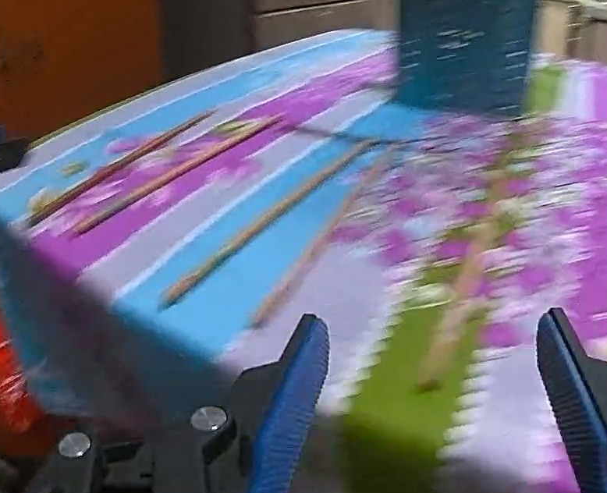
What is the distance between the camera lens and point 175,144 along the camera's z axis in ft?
1.379

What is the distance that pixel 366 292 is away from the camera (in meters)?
0.235

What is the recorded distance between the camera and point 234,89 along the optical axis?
0.564m

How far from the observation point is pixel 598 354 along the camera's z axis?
179mm

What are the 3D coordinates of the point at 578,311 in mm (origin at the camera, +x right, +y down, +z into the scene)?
(131, 34, 204)

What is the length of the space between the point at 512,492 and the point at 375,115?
0.380 meters

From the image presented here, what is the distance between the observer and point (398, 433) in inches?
6.55

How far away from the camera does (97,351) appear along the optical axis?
0.275m

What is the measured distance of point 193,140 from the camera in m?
0.426

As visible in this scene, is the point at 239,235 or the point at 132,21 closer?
the point at 239,235

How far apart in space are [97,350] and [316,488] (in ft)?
0.510

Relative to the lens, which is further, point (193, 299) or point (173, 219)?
point (173, 219)

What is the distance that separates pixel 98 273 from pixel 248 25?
95.5 centimetres

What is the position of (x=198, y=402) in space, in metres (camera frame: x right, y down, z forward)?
(-0.054, 0.075, 0.221)

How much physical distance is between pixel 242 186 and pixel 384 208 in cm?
10.5

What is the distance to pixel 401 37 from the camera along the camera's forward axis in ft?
1.434

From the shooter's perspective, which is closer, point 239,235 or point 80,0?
point 239,235

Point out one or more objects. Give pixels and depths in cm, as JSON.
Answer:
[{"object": "holder", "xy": [468, 49], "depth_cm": 40.5}, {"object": "blurred chopstick", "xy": [458, 317], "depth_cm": 21.4}]
